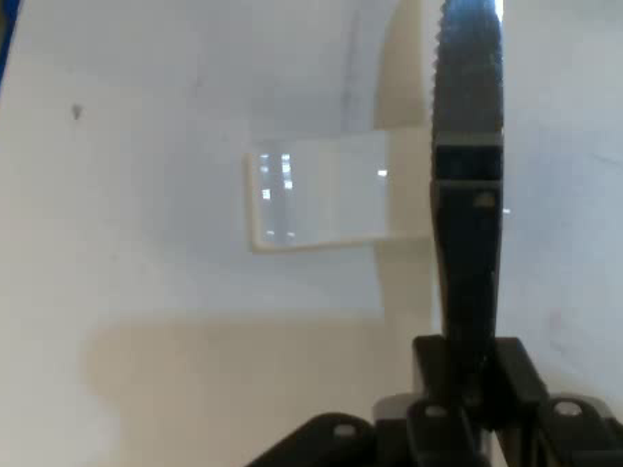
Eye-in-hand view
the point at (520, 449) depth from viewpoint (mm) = 147
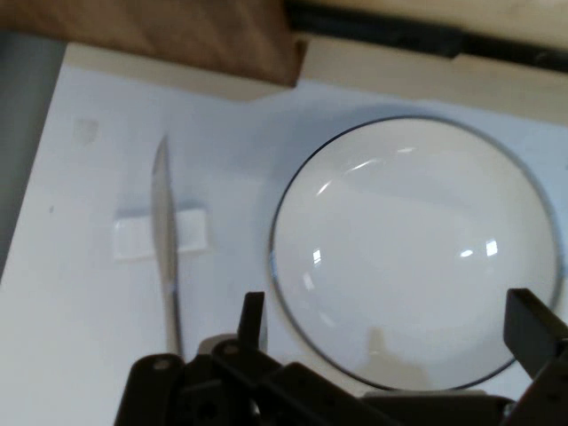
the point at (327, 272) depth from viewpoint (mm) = 384
